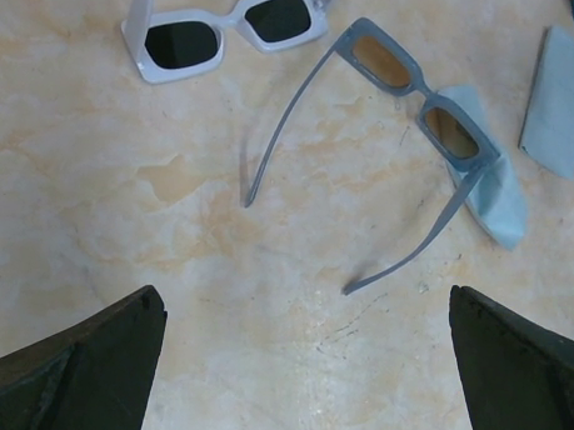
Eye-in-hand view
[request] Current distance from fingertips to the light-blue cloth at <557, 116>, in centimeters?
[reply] 40.2cm
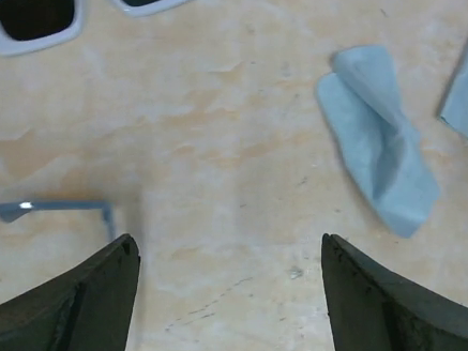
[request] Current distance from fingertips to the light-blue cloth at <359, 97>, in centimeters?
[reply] 20.3cm
